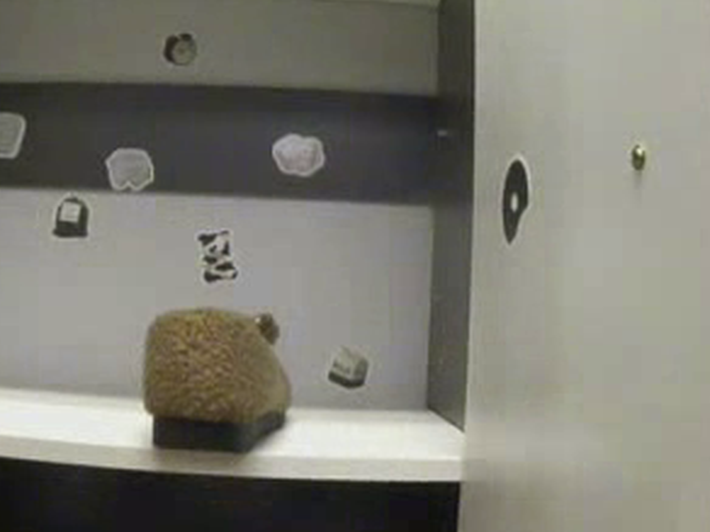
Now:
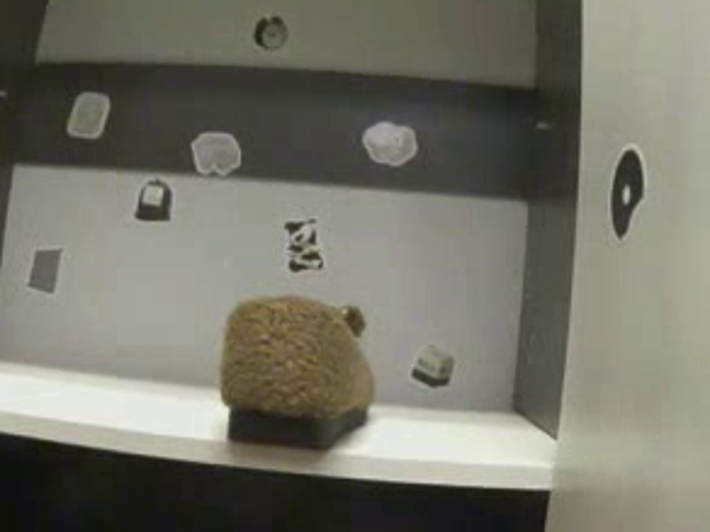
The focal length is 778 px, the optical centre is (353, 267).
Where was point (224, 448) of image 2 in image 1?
[150, 454]
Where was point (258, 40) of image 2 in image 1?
[169, 56]
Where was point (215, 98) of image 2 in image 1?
[127, 115]
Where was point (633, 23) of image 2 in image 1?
[519, 39]
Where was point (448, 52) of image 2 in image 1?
[354, 63]
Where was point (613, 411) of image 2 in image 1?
[512, 406]
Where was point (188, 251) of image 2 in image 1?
[106, 266]
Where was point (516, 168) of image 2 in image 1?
[421, 176]
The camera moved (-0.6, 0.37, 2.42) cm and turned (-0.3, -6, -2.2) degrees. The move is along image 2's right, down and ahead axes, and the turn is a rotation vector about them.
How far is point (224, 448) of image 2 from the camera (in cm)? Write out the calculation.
In image 1: (150, 454)
Lens distortion: too large to triangulate
Estimated depth ≈ 43.4 cm
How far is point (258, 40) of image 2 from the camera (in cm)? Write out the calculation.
In image 1: (169, 56)
Lens distortion: too large to triangulate
Estimated depth ≈ 73.1 cm
